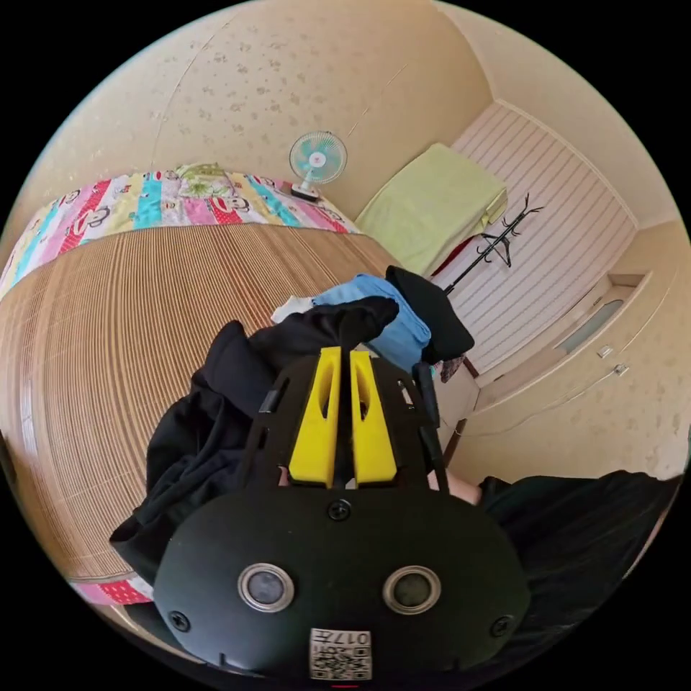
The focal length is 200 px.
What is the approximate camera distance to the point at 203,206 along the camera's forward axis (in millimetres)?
619

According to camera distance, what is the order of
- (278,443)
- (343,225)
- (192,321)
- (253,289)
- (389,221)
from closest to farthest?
(278,443) < (192,321) < (253,289) < (343,225) < (389,221)

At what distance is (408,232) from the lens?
6.256 ft

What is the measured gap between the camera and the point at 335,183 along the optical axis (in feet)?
5.045

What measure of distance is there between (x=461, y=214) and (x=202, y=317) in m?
2.326

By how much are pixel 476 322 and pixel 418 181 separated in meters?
1.859

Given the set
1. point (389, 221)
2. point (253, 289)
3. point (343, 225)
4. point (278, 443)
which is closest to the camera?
point (278, 443)

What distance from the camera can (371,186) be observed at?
5.813ft

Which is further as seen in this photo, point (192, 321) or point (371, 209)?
point (371, 209)

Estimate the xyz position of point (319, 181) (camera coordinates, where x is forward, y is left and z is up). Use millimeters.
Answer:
(1128, 209, 1217)

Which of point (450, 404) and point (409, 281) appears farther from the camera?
point (450, 404)

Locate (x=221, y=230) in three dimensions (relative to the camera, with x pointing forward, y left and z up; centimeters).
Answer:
(58.6, 47.3, 45.7)

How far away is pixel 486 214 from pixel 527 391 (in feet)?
6.066

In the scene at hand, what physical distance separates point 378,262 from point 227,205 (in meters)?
0.841

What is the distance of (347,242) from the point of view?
1021mm

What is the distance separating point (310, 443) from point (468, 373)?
3091mm

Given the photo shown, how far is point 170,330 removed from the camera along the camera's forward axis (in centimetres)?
33.3

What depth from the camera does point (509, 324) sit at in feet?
6.804

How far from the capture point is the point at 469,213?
155.1cm

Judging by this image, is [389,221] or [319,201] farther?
[389,221]

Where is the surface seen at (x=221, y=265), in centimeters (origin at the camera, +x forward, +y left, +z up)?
(50.0, 37.6, 25.9)

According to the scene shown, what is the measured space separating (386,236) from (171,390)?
236.1 centimetres

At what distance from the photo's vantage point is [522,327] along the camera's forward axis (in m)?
1.978
